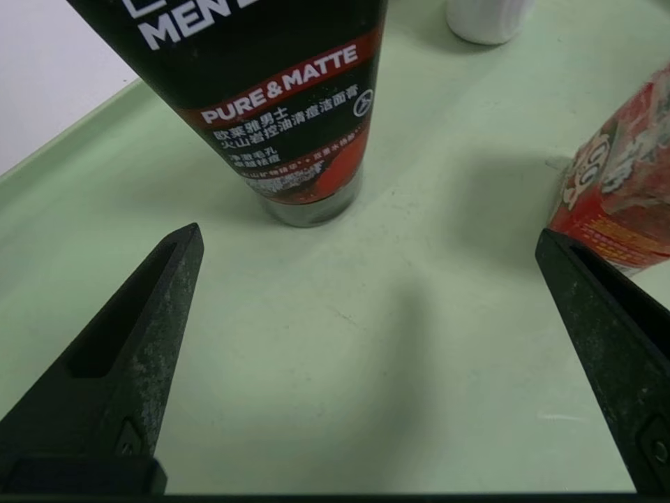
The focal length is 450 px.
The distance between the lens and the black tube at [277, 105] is 4.8 inches.
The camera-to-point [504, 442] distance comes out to 6.5 inches.
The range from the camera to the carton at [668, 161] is 4.4 inches.
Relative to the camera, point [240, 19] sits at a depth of 3.9 inches.
